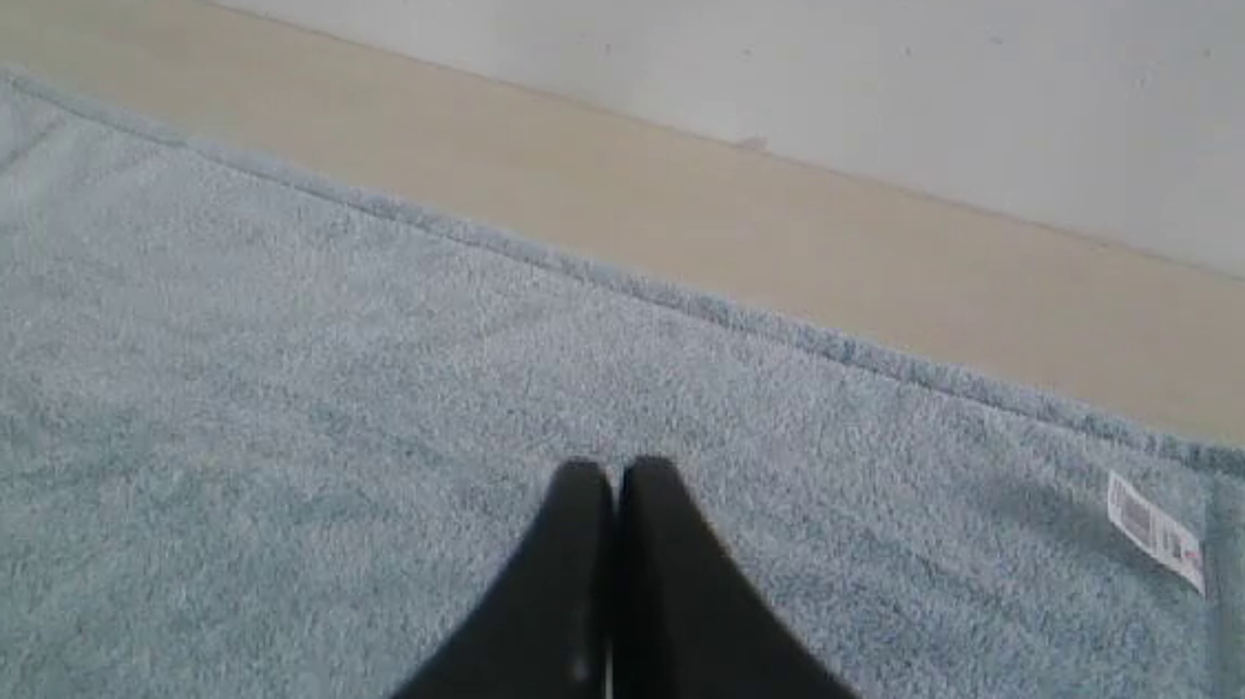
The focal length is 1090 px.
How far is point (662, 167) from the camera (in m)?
0.674
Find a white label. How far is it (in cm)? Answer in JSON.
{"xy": [1148, 525], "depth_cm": 41.3}
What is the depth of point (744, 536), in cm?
40.6
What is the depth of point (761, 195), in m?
0.650
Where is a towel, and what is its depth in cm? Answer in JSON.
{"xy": [255, 408], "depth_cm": 44.6}
